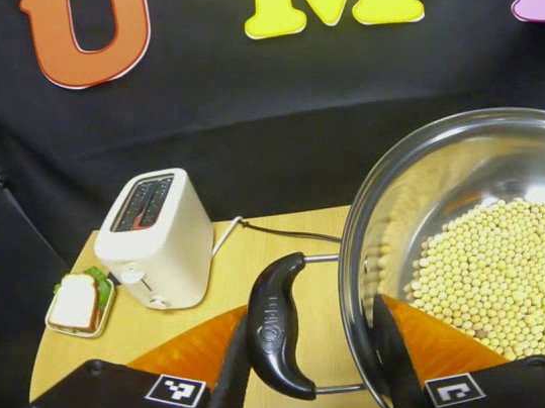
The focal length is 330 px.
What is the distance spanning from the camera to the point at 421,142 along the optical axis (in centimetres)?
17.6

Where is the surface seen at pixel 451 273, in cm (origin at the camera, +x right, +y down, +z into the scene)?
(11.1, 5.4, 18.0)

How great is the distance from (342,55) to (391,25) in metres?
0.12

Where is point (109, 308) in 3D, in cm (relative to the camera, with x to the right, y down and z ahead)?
(-28.8, 21.1, 48.7)

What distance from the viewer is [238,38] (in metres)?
0.53

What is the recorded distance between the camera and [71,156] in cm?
64.2

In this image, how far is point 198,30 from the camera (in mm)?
512

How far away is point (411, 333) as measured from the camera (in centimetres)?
10.5

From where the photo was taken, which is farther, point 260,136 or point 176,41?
point 260,136

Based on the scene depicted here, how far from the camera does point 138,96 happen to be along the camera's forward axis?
58.2cm

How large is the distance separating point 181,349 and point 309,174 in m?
0.64

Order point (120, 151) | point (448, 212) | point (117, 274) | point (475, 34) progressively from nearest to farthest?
point (448, 212), point (117, 274), point (475, 34), point (120, 151)

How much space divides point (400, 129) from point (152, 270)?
582mm

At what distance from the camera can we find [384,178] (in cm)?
16.5

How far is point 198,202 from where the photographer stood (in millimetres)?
562

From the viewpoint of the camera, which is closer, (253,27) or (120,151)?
(253,27)

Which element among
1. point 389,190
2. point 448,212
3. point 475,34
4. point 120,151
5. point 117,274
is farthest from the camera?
point 120,151

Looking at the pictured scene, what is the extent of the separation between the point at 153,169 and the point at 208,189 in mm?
138

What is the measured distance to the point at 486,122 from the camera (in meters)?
0.17

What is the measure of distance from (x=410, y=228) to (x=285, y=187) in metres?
0.56

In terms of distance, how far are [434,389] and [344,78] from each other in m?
0.63

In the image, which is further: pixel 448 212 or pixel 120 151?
pixel 120 151

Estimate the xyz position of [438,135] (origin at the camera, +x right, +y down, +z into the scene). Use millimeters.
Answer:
(102, -47, 177)
